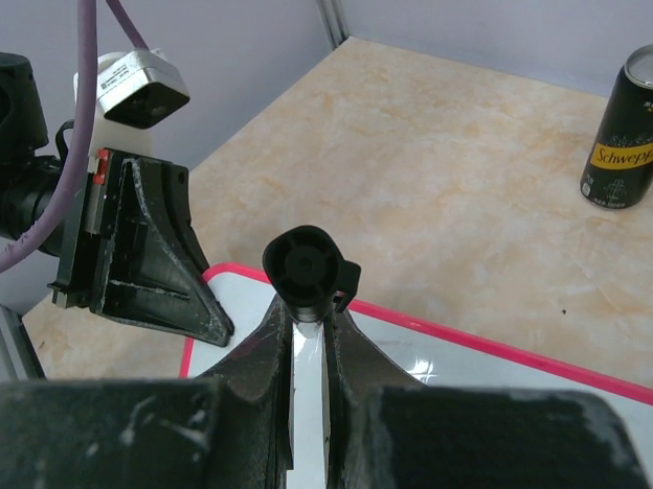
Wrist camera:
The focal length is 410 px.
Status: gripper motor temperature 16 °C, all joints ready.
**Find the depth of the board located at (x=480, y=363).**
around 197 millimeters

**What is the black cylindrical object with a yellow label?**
A Schweppes drink can

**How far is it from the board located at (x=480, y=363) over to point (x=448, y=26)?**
around 570 millimeters

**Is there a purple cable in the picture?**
Yes, a purple cable runs down the left side.

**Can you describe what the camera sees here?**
A beige, marbled tabletop holds a dark drink can on the right and a flat white item with a pinkish-red edge near the front. A black gripper reaches in from the left, with a small camera-like device and a purple cable by it. More black gripper parts fill the bottom of the view, and a plain grey surface is behind the table.

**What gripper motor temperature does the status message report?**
The gripper motor temperature is reported as 16 °C.

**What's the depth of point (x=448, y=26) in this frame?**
around 607 millimeters

